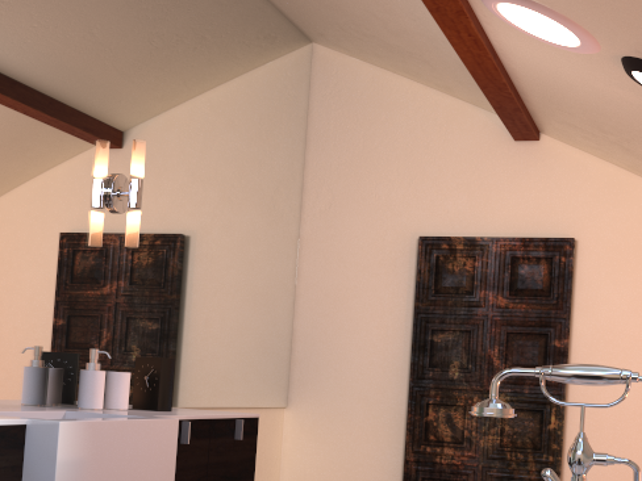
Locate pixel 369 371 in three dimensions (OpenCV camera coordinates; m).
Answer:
(0.21, 0.57, 5.10)

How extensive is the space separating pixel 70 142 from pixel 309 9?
1.68 m

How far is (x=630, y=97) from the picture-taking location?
3622mm

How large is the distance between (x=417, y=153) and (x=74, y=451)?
3014 mm

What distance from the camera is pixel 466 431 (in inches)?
192

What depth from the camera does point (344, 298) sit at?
5.19 metres

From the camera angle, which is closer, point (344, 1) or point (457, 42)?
point (457, 42)

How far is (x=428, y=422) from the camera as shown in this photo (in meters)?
4.94

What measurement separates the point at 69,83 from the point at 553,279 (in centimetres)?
236

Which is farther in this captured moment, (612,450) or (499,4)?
(612,450)

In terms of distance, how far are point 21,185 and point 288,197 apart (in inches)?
85.5

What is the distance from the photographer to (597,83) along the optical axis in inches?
144

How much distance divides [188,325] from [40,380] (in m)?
1.01

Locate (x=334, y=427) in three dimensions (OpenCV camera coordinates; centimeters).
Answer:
(6, 83, 512)

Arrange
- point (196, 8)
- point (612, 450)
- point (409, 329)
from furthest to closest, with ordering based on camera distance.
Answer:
point (409, 329) → point (612, 450) → point (196, 8)

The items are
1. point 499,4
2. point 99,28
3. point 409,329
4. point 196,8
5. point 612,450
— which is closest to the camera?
point 499,4

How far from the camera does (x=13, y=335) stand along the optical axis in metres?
3.03

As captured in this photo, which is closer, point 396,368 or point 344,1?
point 344,1

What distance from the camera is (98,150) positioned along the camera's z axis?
3.47 metres

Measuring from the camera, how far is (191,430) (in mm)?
3264

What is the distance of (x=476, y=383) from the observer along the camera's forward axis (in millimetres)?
4909

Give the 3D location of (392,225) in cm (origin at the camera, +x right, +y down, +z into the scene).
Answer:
(31, -6, 517)

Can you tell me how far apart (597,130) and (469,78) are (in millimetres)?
537
